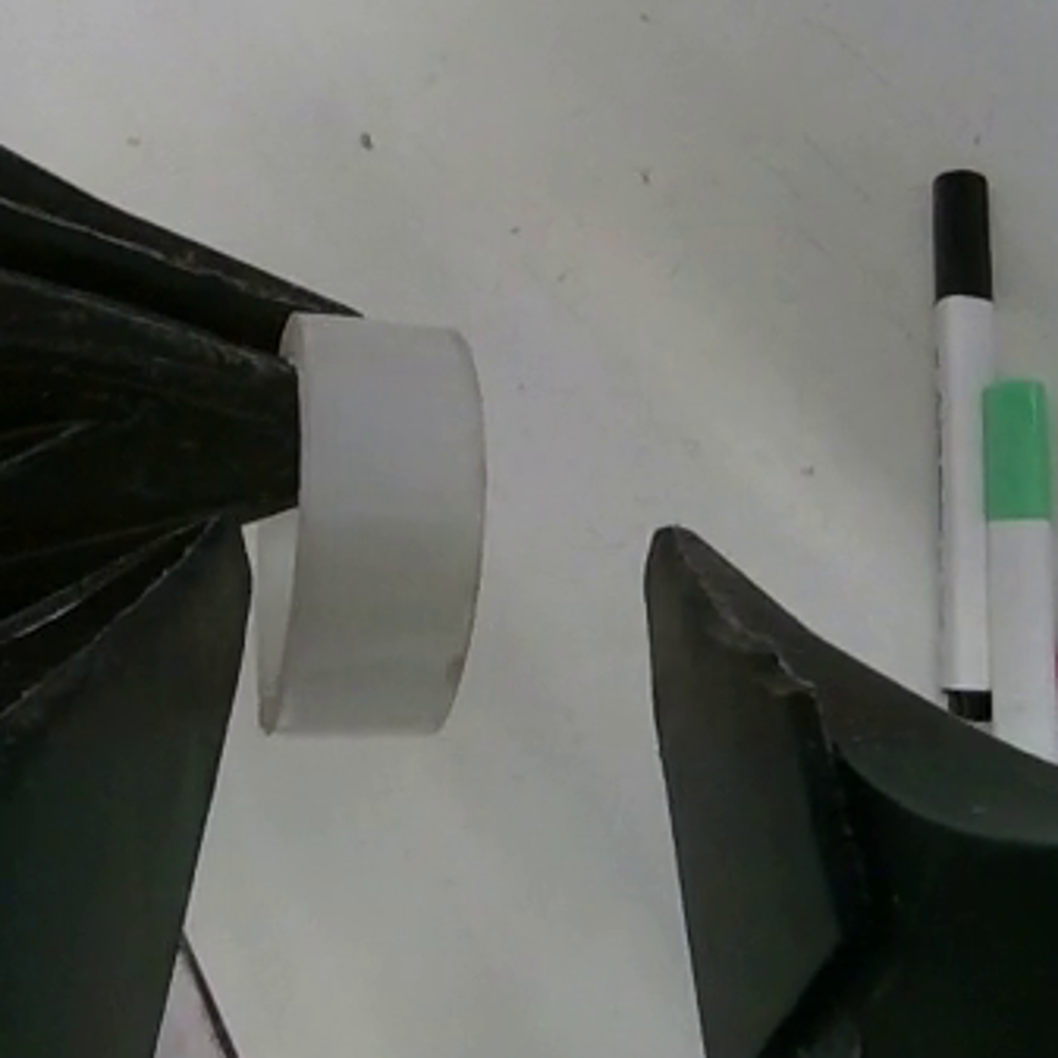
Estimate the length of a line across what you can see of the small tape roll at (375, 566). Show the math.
Real size: about 4.7 cm
Opposite edges: (361, 731), (381, 323)
Size in pixels = sqrt((381 - 361)^2 + (731 - 323)^2) = 408 px
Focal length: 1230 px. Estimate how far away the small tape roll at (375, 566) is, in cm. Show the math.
Depth = focal length * real size / size in pixels = 1230 * 4.7 / 408 = 14.2 cm
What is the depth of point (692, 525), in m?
0.311
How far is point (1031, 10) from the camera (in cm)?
28.3
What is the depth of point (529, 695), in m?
0.330
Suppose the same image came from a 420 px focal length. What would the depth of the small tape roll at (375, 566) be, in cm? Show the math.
Depth = focal length * real size / size in pixels = 420 * 4.7 / 408 = 4.8 cm
